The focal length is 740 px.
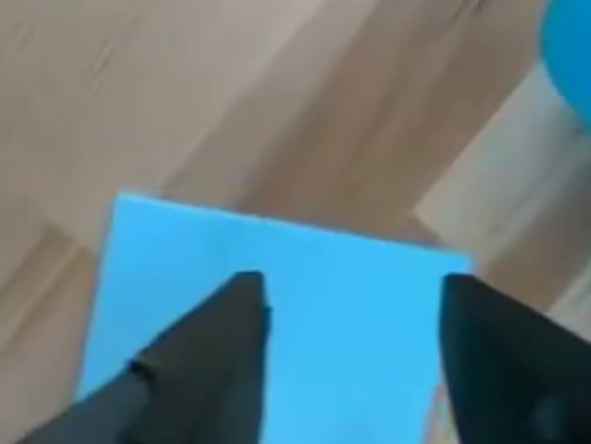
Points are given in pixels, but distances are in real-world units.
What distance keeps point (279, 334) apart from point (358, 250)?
0.025 metres

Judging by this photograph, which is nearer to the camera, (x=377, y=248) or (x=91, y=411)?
(x=91, y=411)

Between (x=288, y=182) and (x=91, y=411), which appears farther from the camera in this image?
(x=288, y=182)

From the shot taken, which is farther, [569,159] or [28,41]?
[569,159]

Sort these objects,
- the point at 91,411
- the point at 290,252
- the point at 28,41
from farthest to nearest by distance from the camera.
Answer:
1. the point at 290,252
2. the point at 28,41
3. the point at 91,411

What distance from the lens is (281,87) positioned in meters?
0.151

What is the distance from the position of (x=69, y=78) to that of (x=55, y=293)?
0.143ft

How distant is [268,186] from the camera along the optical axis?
0.512ft

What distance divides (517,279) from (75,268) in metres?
0.102

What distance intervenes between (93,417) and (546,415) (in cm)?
4.2

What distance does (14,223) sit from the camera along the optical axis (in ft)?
0.475

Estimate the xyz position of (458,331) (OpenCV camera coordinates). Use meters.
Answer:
(0.021, 0.014, 0.093)

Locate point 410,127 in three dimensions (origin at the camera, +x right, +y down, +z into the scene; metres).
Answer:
(0.025, -0.021, 0.161)

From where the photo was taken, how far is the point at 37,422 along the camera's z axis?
0.156 meters

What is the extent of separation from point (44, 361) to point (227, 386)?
0.095m

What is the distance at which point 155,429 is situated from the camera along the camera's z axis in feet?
0.203

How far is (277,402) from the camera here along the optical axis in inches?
6.60

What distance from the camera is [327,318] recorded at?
16.6 cm

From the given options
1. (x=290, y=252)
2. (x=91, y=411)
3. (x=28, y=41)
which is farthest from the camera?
(x=290, y=252)

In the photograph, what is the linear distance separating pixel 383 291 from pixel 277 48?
0.194 feet

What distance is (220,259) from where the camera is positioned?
15.6 centimetres

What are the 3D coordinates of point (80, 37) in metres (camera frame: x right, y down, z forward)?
(-0.041, -0.035, 0.139)

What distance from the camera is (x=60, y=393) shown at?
15.6 cm
